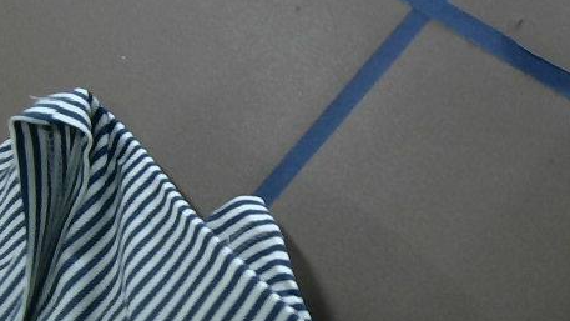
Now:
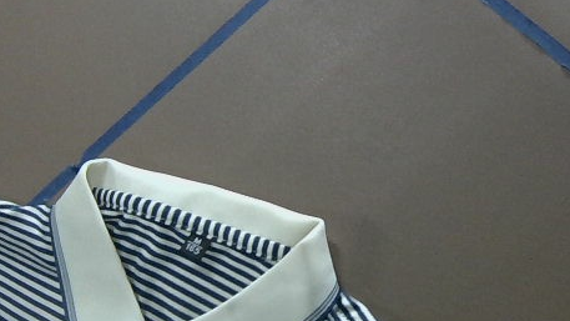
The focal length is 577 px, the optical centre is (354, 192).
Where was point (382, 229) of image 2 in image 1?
out of view
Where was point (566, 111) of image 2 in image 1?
out of view
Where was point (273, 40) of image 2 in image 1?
[306, 249]
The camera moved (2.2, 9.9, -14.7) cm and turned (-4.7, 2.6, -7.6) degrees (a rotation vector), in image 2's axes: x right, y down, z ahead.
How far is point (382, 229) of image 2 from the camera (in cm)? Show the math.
In image 1: out of view, so can't triangulate
Depth by eye: about 32.7 cm
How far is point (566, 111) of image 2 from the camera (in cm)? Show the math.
In image 1: out of view, so can't triangulate
Depth by eye: about 32.4 cm
